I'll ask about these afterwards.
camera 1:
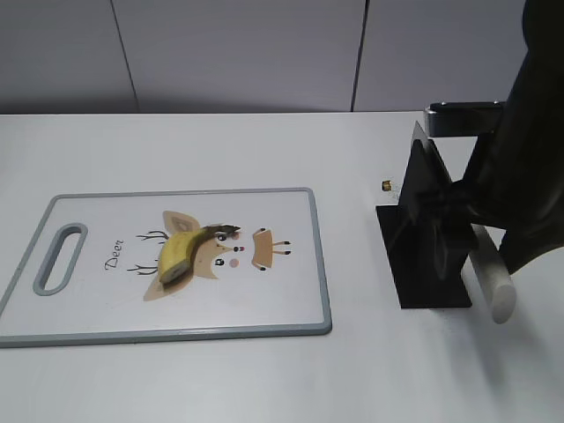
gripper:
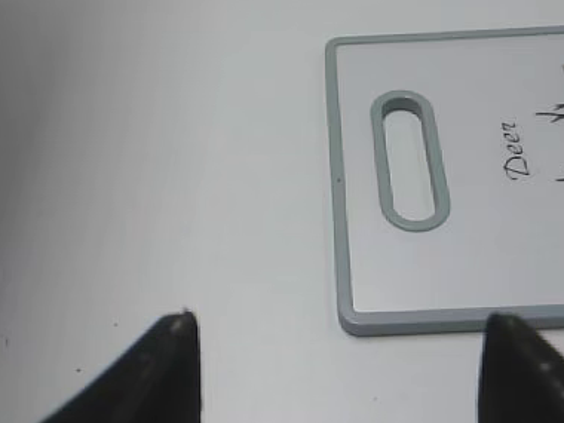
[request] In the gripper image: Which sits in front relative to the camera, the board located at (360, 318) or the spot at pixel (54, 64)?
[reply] Looks like the board located at (360, 318).
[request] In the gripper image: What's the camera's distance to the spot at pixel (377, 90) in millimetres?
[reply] Maybe 477 millimetres.
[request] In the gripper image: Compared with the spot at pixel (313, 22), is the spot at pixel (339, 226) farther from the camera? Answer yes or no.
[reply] no
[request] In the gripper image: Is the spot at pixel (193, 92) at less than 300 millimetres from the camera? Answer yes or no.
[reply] no
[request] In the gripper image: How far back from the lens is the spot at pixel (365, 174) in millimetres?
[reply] Roughly 436 millimetres from the viewpoint.
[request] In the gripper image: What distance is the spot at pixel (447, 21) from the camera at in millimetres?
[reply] Roughly 519 millimetres.
